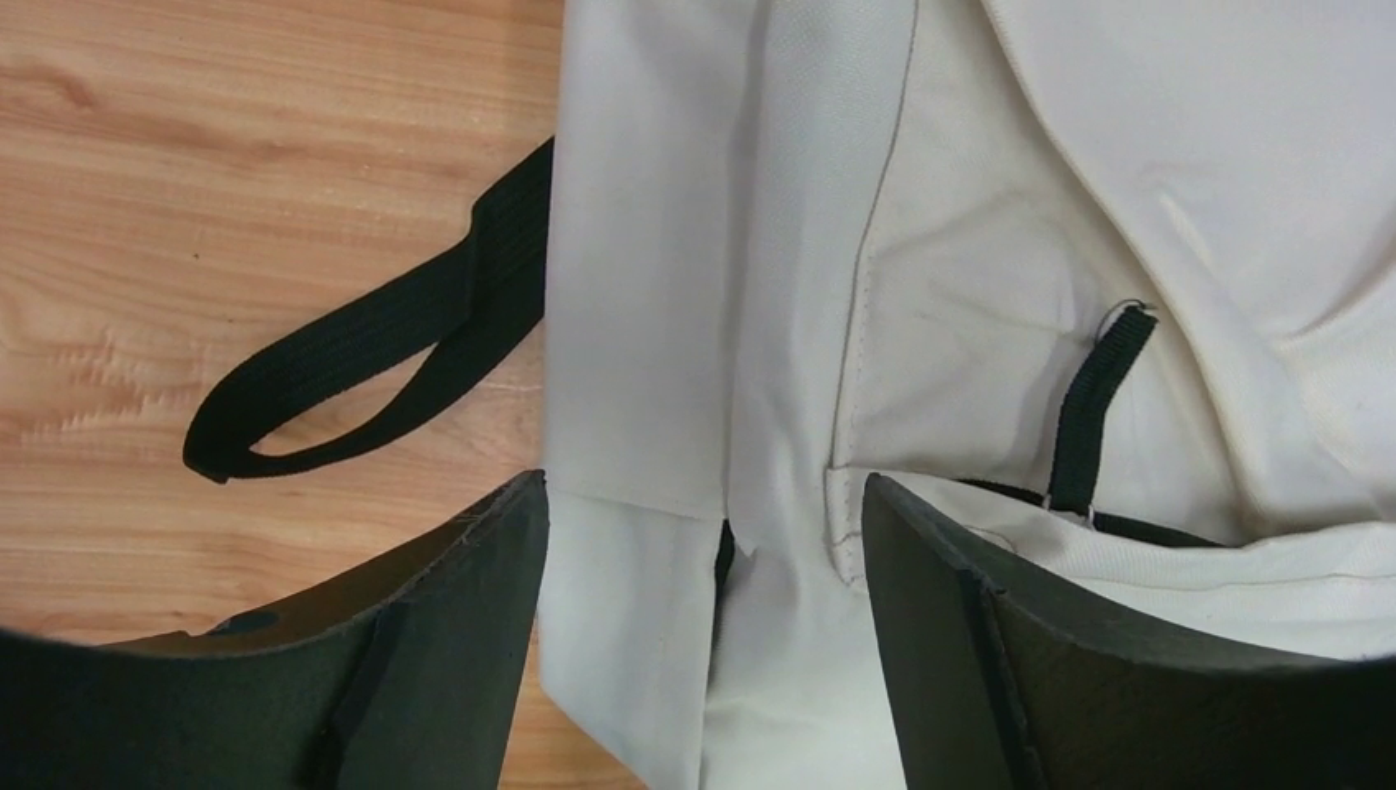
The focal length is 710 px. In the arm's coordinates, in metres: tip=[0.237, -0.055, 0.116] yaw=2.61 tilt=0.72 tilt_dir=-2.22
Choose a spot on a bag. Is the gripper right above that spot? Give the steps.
Bag: pixel (972, 239)
Where the gripper would land: (681, 420)
Gap right in the image ~ 0.086 m
Gap up in the image ~ 0.055 m
Image right, in the arm's axes = (cos(yaw), sin(yaw)) = (cos(2.61), sin(2.61)) = (-0.862, 0.507)
Image up, in the arm's axes = (-sin(yaw), cos(yaw)) = (-0.507, -0.862)
Move = gap right * image right + gap up * image up = 0.086 * (-0.862, 0.507) + 0.055 * (-0.507, -0.862) = (-0.102, -0.004) m
New position = tip + move = (0.237, -0.055) + (-0.102, -0.004) = (0.135, -0.059) m
Length of the move = sqrt((-0.102)**2 + (-0.004)**2) = 0.102 m
Lined up (within 0.02 m)? 0.102 >= 0.02, so no
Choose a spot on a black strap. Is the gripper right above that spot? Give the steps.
Black strap: pixel (463, 305)
Where the gripper would land: (681, 420)
Gap right in the image ~ -0.070 m
Gap up in the image ~ 0.032 m
Image right, in the arm's axes = (cos(yaw), sin(yaw)) = (cos(2.61), sin(2.61)) = (-0.862, 0.507)
Image up, in the arm's axes = (-sin(yaw), cos(yaw)) = (-0.507, -0.862)
Move = gap right * image right + gap up * image up = -0.070 * (-0.862, 0.507) + 0.032 * (-0.507, -0.862) = (0.044, -0.063) m
New position = tip + move = (0.237, -0.055) + (0.044, -0.063) = (0.281, -0.118) m
Length of the move = sqrt(0.044**2 + (-0.063)**2) = 0.077 m
Lined up (within 0.02 m)? 0.077 >= 0.02, so no
